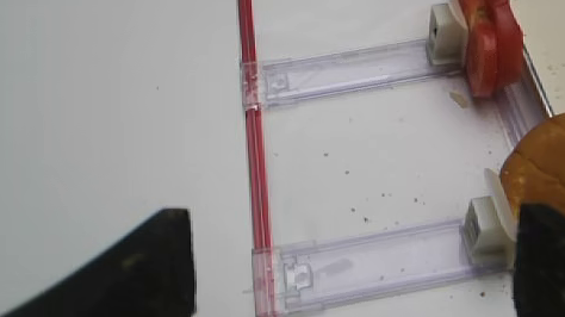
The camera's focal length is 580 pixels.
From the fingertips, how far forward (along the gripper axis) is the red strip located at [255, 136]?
about 252 millimeters
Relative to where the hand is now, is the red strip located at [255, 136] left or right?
left
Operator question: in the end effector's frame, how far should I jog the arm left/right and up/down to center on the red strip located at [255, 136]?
left by 62 millimeters; down by 87 millimeters
